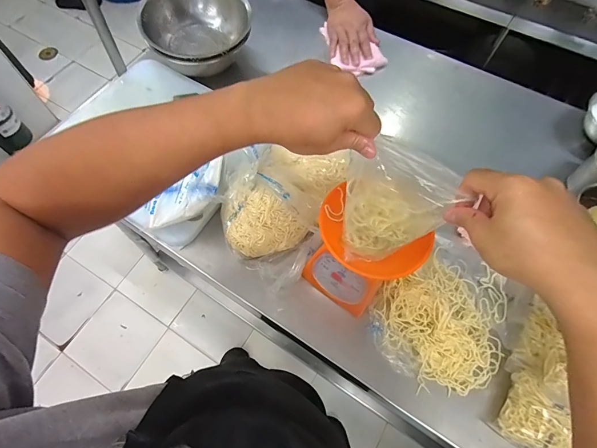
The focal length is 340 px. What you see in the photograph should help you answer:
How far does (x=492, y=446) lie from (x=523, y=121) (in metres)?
0.736

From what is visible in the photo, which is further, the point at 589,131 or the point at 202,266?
the point at 589,131

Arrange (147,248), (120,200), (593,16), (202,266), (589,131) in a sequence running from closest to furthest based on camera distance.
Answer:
(120,200)
(202,266)
(589,131)
(147,248)
(593,16)

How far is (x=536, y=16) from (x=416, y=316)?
57.78 inches

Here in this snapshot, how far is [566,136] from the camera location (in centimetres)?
82.8

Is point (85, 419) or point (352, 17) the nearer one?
point (85, 419)

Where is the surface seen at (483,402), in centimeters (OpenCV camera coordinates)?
(28.4, 27.7, 54.8)

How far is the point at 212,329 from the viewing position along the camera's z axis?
136.1 centimetres

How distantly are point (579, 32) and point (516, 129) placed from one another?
0.876 metres

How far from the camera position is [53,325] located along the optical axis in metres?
1.279

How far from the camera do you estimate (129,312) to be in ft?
4.520

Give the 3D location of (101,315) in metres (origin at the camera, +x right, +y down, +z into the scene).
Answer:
(-0.832, 0.384, 1.352)

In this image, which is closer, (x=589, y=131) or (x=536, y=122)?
(x=589, y=131)

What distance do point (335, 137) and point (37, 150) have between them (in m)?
0.246

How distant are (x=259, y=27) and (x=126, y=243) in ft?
3.291

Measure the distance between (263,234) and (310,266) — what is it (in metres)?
0.096

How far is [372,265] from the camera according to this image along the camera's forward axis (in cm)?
46.1

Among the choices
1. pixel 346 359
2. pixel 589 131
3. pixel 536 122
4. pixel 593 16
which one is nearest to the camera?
pixel 346 359

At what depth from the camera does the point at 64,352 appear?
1.261 m

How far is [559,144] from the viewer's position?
0.840 metres

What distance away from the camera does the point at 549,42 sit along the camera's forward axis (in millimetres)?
1492

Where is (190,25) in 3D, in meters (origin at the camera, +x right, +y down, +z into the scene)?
(-0.268, -0.486, 0.804)

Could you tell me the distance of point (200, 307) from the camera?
1388 mm
